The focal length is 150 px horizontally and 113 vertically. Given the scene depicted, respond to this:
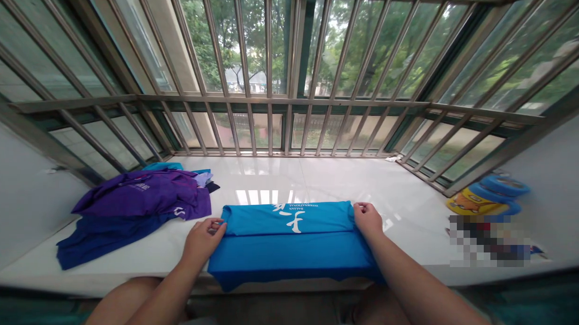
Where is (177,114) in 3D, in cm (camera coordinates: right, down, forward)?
(-157.0, -88.8, 195.2)

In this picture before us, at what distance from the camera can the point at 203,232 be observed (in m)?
0.405

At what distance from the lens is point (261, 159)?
95.8 centimetres

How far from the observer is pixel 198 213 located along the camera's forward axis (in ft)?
1.758

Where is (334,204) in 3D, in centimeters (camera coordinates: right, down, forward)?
(18.1, 22.0, 60.5)

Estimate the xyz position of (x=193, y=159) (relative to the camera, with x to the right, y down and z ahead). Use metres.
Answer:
(-0.608, -0.026, 0.905)

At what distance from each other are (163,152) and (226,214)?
2.320 ft

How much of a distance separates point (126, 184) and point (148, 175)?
69mm

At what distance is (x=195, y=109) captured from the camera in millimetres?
756

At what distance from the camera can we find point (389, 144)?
1038mm

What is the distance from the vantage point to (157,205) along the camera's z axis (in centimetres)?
48.0

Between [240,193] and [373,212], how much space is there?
1.029 m

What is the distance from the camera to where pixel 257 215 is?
0.531m

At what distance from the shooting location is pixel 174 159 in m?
0.898

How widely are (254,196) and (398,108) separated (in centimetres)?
128.9

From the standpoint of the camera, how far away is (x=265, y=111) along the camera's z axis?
0.763 metres
